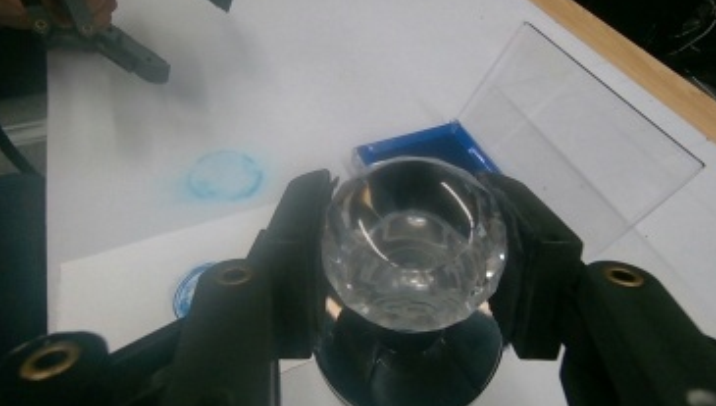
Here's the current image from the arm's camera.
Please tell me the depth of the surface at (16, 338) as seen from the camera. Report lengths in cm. ~23.1 centimetres
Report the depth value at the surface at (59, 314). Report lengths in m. ~0.222 metres
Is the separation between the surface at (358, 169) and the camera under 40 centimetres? Yes
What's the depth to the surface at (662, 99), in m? ~0.421 metres
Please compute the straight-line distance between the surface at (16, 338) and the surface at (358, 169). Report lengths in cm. ~21.7 centimetres
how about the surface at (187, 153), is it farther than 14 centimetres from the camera Yes
